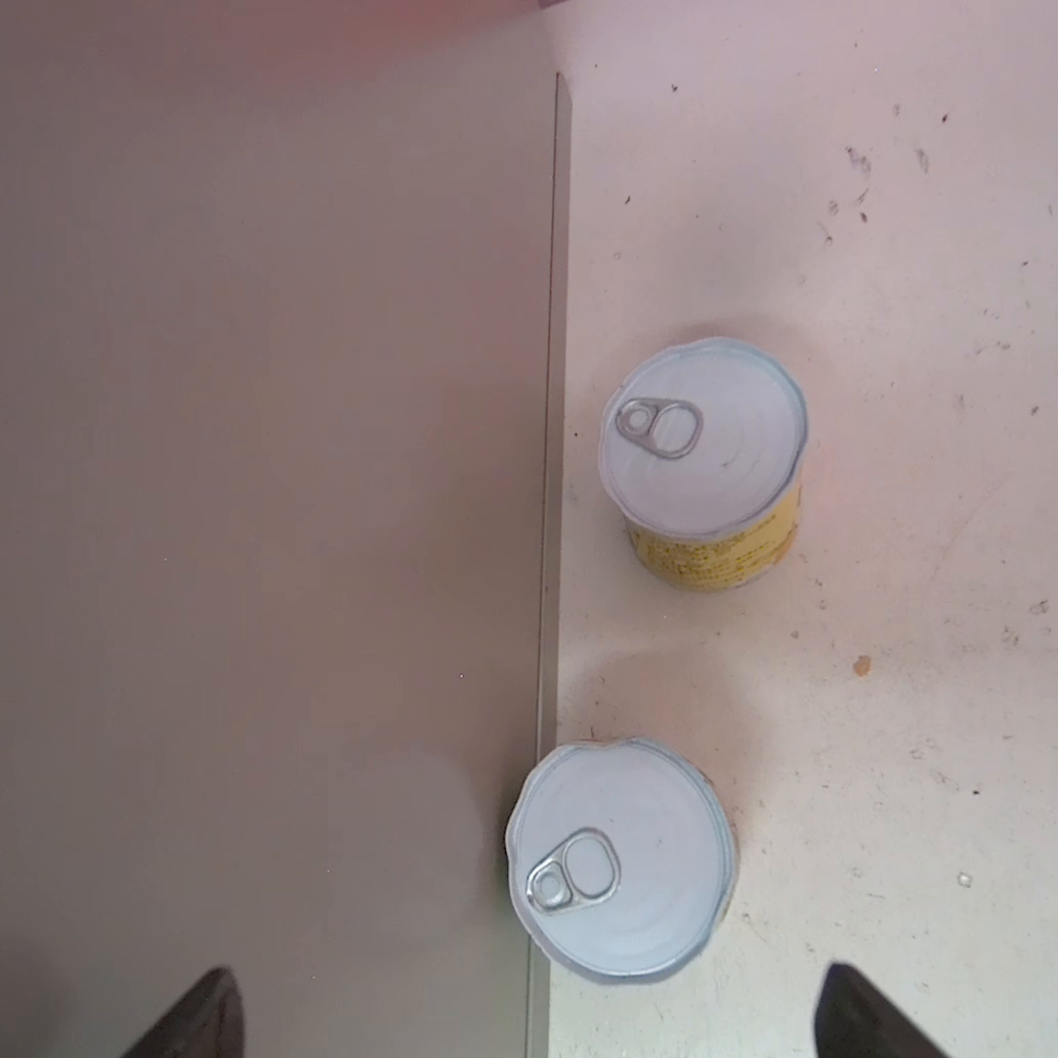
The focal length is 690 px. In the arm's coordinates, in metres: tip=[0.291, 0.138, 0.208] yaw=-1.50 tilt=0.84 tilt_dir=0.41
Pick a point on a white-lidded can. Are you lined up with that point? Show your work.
White-lidded can: at (622, 842)
Going straight down, the gripper lands at: (659, 916)
Error right in the picture ≈ -0.010 m
Error up in the picture ≈ 0.022 m
Picture right, in the arm's axes = (cos(yaw), sin(yaw)) = (cos(-1.50), sin(-1.50)) = (0.071, -0.997)
Picture up, in the arm's axes = (-sin(yaw), cos(yaw)) = (0.997, 0.071)
Move = error right * picture right + error up * picture up = -0.010 * (0.071, -0.997) + 0.022 * (0.997, 0.071) = (0.021, 0.012) m
Target = tip + move = (0.291, 0.138) + (0.021, 0.012) = (0.312, 0.150) m
Distance to move = sqrt(0.021^2 + 0.012^2) = 0.024 m
Lined up (within 0.02 m)? 0.024 >= 0.02, so no
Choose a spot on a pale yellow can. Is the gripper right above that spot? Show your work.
Pale yellow can: at (704, 437)
Going straight down, the gripper lands at: (659, 916)
Error right in the picture ≈ 0.027 m
Error up in the picture ≈ 0.152 m
Picture right, in the arm's axes = (cos(yaw), sin(yaw)) = (cos(-1.50), sin(-1.50)) = (0.071, -0.997)
Picture up, in the arm's axes = (-sin(yaw), cos(yaw)) = (0.997, 0.071)
Move = error right * picture right + error up * picture up = 0.027 * (0.071, -0.997) + 0.152 * (0.997, 0.071) = (0.153, -0.016) m
Target = tip + move = (0.291, 0.138) + (0.153, -0.016) = (0.444, 0.122) m
Distance to move = sqrt(0.153^2 + (-0.016)^2) = 0.154 m
Lined up (within 0.02 m)? 0.154 >= 0.02, so no
